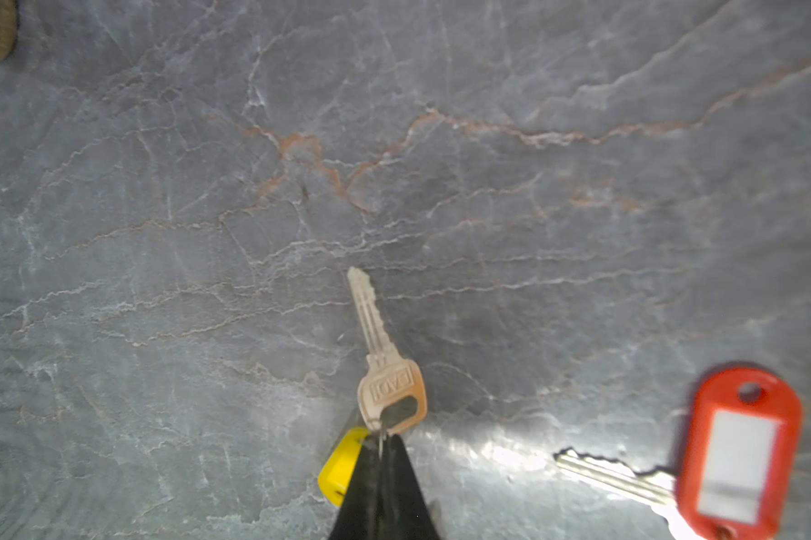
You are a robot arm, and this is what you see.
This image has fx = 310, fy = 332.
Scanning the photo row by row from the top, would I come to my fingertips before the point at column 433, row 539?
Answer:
Yes.
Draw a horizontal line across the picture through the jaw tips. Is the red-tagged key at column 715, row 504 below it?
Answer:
Yes.
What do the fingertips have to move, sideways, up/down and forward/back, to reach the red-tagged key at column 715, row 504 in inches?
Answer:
Right 3.8 inches, down 0.3 inches, back 0.5 inches.
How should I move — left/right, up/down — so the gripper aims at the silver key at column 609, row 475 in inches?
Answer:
Right 2.8 inches, down 0.3 inches.
